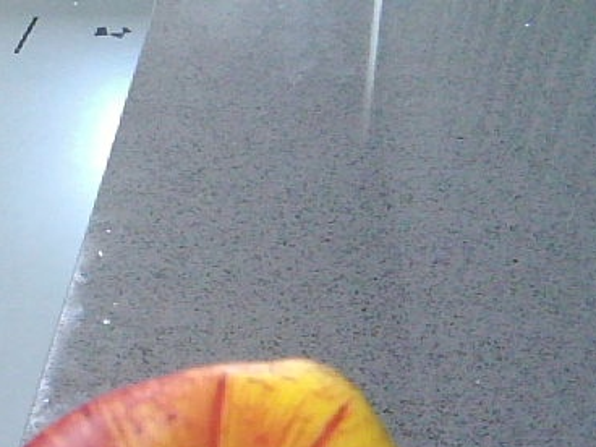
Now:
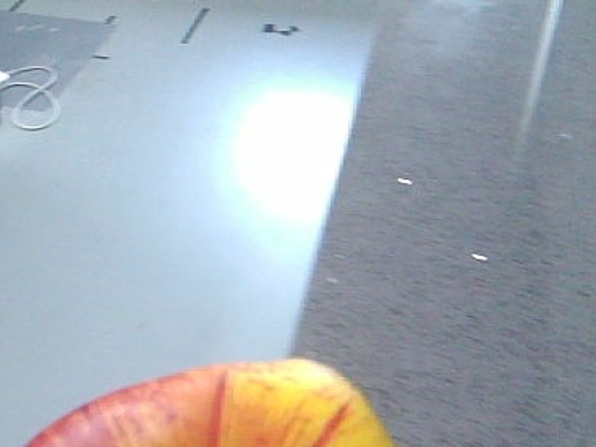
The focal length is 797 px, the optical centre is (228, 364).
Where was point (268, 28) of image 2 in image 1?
[100, 31]
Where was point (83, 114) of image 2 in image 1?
out of view
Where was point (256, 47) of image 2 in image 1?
[90, 51]
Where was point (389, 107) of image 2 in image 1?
[161, 89]
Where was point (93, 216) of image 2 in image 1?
out of view
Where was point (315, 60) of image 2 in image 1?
hidden
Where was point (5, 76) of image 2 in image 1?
out of view
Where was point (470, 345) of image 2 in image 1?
[229, 298]
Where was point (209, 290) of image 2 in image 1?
[61, 294]
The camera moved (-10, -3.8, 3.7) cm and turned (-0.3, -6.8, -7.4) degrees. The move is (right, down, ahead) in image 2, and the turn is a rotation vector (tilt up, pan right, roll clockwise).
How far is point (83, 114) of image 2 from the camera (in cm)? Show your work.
Match in image 1: out of view, so can't triangulate
Depth ≈ 246.8 cm
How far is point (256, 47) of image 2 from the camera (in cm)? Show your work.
Match in image 1: (90, 51)
Lens distortion: small
With the camera's turn undone = (90, 51) rotated by (0.3, 6.8, 7.4) degrees = (227, 40)
Disparity in x = 227 - 256 = -29 px
Pixels from centre = 227 - 228 = -1 px
Depth = (focal length · move right - pixels from centre · move ahead) / disparity = (797 · (-10) - (-1) · 3.7) / (-29) = (-7970 - (-3.7)) / (-29) = -7966.3 / (-29) = 274.7 cm
